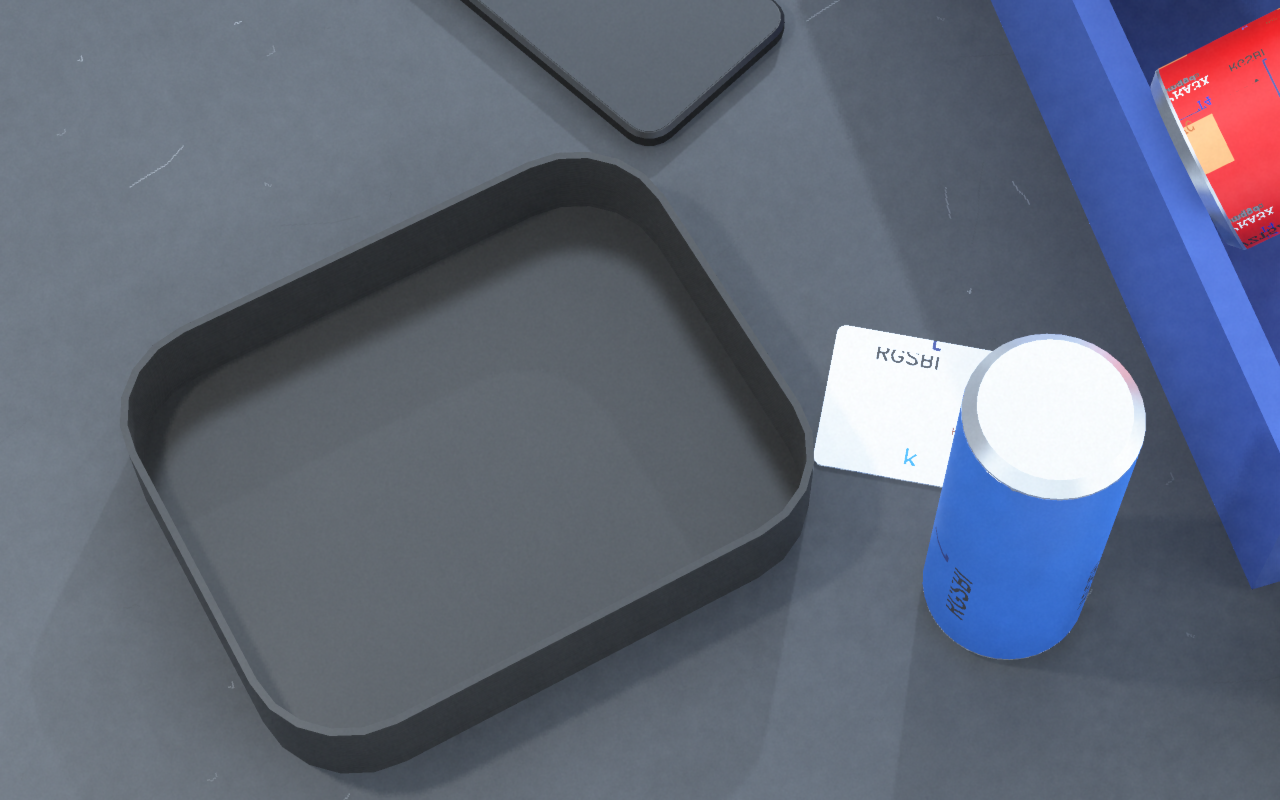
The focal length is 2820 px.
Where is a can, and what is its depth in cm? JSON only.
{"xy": [1030, 493], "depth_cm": 80.1}
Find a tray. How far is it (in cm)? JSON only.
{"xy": [467, 458], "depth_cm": 94.6}
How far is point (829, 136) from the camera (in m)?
1.01
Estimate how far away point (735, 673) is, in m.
0.92
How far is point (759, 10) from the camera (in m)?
1.02
